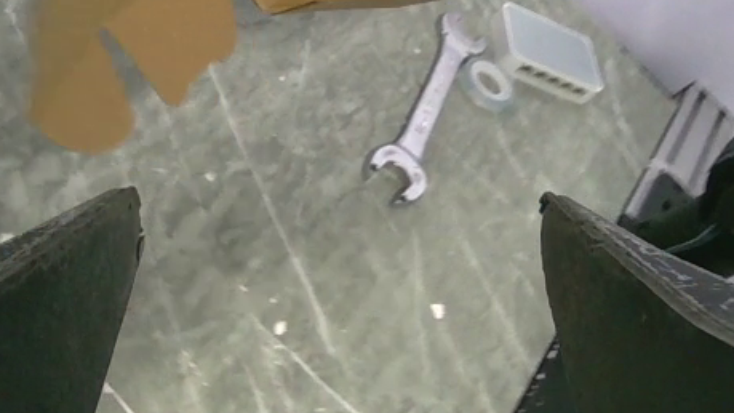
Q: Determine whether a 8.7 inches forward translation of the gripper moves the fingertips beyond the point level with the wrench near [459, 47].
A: No
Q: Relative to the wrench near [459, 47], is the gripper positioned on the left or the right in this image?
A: left
